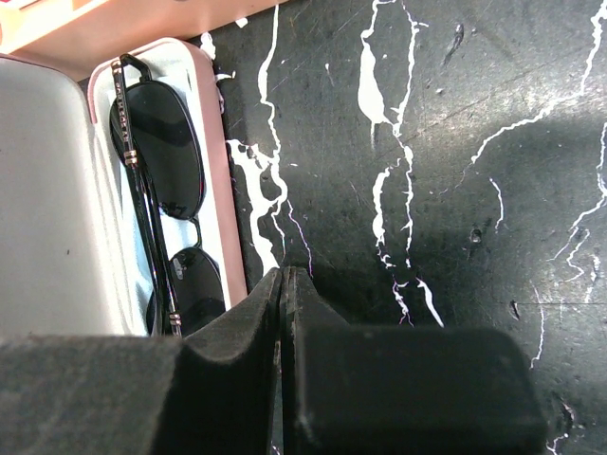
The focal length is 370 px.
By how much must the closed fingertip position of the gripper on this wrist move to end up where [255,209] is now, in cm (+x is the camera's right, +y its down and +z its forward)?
(-1.3, -2.6, 1.0)

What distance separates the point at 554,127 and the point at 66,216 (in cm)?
19.4

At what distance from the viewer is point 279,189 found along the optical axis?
152mm

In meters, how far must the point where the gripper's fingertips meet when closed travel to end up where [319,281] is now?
0.015

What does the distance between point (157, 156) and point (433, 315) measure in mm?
130

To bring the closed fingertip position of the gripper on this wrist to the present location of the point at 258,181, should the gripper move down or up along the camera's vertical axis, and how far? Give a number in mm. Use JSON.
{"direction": "up", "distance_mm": 37}

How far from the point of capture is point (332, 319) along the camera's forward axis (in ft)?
0.296

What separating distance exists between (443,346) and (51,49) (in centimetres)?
19.0

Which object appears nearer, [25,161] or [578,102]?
[578,102]

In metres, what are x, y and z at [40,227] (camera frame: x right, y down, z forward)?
(-0.115, -0.002, 0.160)

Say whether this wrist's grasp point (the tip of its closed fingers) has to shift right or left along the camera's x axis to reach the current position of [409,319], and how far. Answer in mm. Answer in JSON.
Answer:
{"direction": "right", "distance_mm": 46}

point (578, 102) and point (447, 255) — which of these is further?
point (447, 255)

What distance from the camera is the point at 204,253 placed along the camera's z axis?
0.171 m

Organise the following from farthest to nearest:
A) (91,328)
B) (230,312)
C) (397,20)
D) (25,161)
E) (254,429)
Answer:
(91,328) > (25,161) > (397,20) > (230,312) > (254,429)

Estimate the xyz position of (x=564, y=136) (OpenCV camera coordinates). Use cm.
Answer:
(7.4, -2.7, 10.4)

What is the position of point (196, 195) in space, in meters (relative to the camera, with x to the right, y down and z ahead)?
(-0.046, -0.015, 0.161)

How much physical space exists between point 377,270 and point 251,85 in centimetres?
8.8

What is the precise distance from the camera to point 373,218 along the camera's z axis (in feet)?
0.444

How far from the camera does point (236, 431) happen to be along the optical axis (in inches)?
2.44

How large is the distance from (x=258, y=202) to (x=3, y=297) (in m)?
0.108

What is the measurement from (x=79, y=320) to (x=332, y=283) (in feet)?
0.409

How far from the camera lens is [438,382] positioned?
1.23 inches

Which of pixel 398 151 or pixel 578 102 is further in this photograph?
pixel 398 151

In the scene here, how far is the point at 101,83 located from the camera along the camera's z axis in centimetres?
17.2

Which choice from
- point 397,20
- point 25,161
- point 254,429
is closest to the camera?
point 254,429

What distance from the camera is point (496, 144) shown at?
0.113 metres

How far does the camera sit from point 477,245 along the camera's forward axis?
12.0cm
